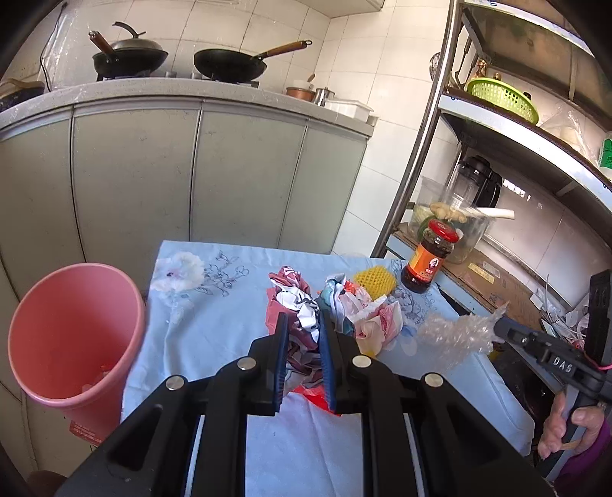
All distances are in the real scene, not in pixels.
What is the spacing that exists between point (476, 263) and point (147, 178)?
1.01 m

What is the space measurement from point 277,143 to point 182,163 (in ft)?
1.10

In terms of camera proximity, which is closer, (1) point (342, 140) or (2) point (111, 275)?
(2) point (111, 275)

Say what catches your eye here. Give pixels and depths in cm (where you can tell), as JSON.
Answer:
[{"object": "pale blue floral cloth", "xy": [214, 317], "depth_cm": 26.2}, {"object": "pink bin", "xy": [72, 336]}, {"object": "crumpled printed wrapper", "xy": [296, 306], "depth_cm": 13.5}]

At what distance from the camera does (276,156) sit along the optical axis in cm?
78.0

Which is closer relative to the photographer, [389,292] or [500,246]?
[389,292]

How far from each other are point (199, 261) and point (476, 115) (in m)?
0.62

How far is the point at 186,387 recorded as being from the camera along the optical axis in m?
0.06

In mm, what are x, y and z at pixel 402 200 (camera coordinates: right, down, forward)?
(242, -145, 539)

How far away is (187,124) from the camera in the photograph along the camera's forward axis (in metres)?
0.53

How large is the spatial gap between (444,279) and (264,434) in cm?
49.2

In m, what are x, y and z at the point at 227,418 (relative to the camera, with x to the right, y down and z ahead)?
(-0.020, 0.042, 0.050)

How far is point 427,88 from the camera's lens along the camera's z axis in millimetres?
705

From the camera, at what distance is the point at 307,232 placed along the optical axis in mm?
1118

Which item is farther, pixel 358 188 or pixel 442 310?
pixel 358 188

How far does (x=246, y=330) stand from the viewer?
10.32 inches

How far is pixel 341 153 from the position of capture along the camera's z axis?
95.0 cm

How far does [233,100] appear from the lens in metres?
0.57
